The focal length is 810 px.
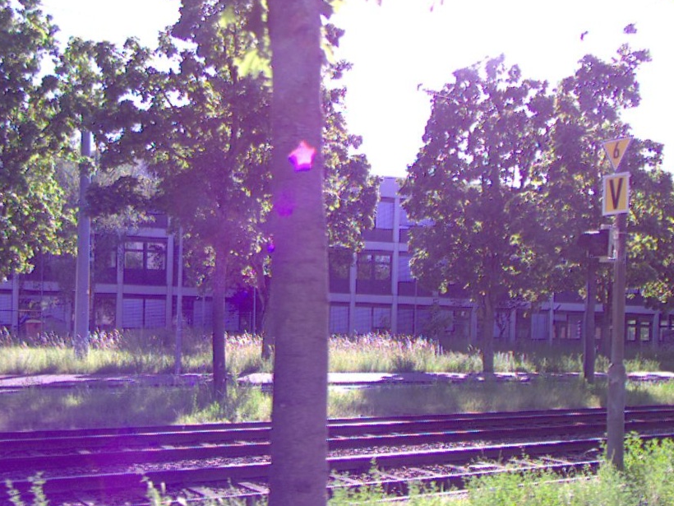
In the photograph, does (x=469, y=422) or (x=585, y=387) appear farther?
(x=585, y=387)

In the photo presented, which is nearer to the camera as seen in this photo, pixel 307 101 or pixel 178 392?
pixel 307 101

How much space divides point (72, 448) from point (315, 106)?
7.43 meters

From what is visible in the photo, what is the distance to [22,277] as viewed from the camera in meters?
53.1

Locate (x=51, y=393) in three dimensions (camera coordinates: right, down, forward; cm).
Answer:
(-507, 239, 1374)

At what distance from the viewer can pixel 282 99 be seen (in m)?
3.55

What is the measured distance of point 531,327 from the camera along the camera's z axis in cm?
6786

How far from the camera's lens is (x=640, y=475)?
794 centimetres

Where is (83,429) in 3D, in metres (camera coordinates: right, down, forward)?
(-3.72, 2.47, 11.36)

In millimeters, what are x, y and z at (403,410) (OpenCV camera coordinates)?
(1328, 3068, 16494)

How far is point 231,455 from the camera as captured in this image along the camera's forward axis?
10102 mm

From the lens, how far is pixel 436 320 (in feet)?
180

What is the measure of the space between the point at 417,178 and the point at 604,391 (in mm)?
21906

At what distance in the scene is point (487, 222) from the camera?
137 feet

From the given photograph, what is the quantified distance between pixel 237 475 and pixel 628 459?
406 centimetres

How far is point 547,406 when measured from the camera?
17.9 metres

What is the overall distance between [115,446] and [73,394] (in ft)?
14.7

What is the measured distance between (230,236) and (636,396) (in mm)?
11869

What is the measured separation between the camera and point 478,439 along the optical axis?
477 inches

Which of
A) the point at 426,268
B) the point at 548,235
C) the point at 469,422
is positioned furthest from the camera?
the point at 426,268

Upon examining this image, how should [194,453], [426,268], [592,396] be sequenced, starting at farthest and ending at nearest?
1. [426,268]
2. [592,396]
3. [194,453]

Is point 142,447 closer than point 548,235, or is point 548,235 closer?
point 142,447

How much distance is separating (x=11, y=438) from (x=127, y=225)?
4710 cm
